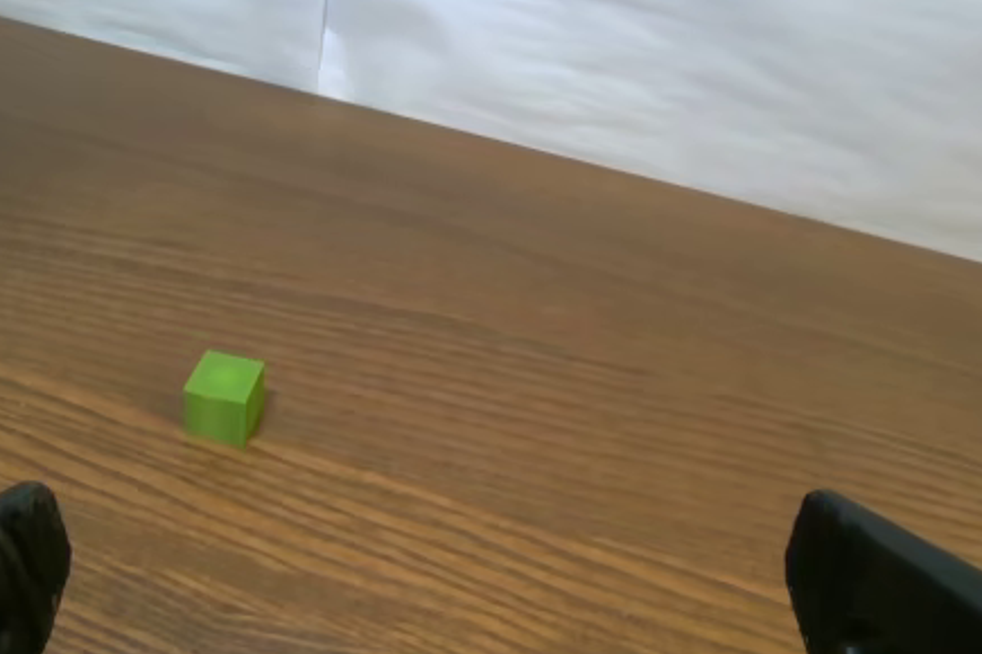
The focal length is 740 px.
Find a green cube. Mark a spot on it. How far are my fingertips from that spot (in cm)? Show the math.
Where the fingertips would meet: pixel (425, 530), depth ≈ 9.9 cm
Green cube: pixel (229, 377), depth ≈ 31.5 cm
Ahead = object depth - fingertip depth = 31.5 - 9.9 = 21.6 cm
Right of the fingertips ≈ -8.3 cm
Down from the fingertips ≈ 0.1 cm
Total distance = sqrt(ahead^2 + right^2 + down^2) = sqrt(21.6^2 + (-8.3)^2 + 0.1^2) = 23.1 cm
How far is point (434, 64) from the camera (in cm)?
60.8
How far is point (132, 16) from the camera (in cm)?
64.7
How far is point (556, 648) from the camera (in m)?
0.26
